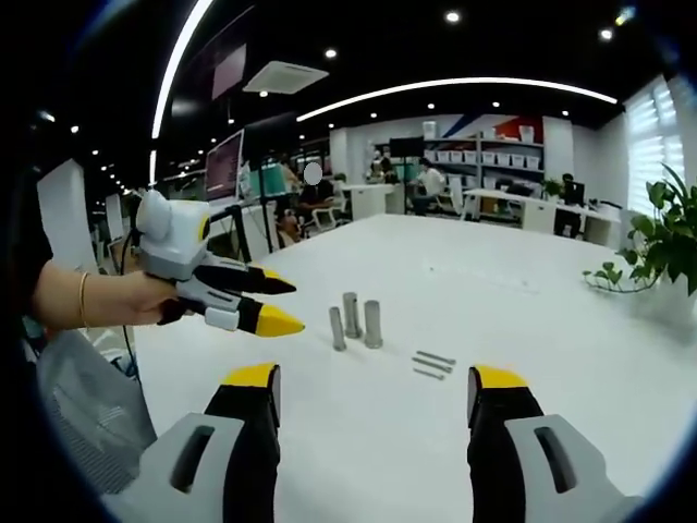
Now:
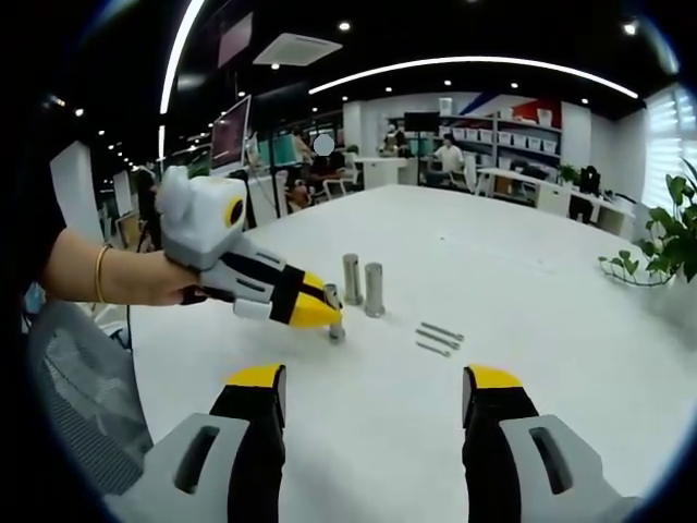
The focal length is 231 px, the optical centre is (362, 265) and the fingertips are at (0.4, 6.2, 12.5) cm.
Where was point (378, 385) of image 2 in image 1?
[380, 408]
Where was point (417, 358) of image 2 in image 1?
[413, 383]
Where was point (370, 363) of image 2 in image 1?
[369, 391]
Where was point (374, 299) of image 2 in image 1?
[372, 332]
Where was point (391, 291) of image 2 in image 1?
[388, 324]
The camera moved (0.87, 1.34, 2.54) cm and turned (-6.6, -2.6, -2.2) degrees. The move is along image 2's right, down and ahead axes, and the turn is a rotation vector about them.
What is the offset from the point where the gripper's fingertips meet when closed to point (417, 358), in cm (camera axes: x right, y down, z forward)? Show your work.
Same point in image 1: (413, 383)
Lens distortion: too large to triangulate
Estimated depth: about 21.4 cm
Right of the camera: about 5.4 cm
Down from the camera: about 9.3 cm
From the fingertips = (right, down, depth) - fingertips = (5.4, 9.3, 21.4) - (0.4, 6.2, 12.5) = (5.0, 3.1, 8.9) cm
Between the fingers? no
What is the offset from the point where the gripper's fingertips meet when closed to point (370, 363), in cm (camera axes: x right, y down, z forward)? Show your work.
Same point in image 1: (369, 391)
Lens distortion: too large to triangulate
Estimated depth: about 21.2 cm
Right of the camera: about 0.8 cm
Down from the camera: about 9.6 cm
From the fingertips = (right, down, depth) - fingertips = (0.8, 9.6, 21.2) - (0.4, 6.2, 12.5) = (0.4, 3.4, 8.7) cm
Between the fingers? no
